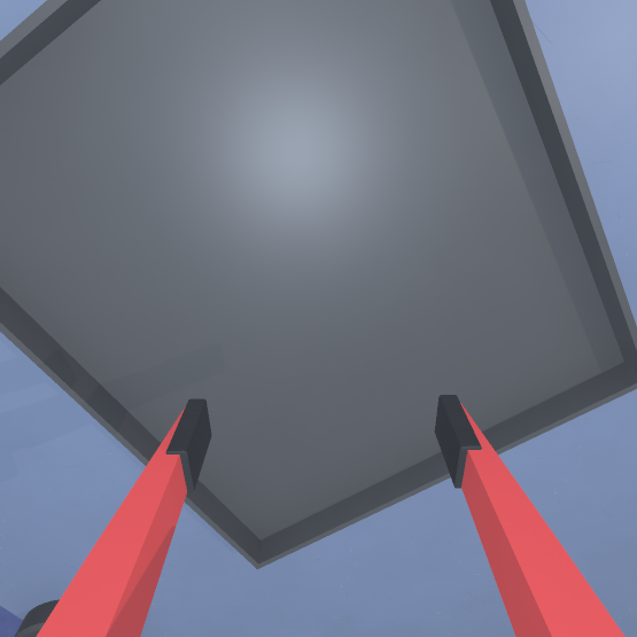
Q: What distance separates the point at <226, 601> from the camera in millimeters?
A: It's roughly 364 mm from the lens.
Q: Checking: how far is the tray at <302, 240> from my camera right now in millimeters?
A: Somewhere near 235 mm.
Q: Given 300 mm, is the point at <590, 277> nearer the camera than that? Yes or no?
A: yes
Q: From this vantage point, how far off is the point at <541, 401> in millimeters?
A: Maybe 288 mm.
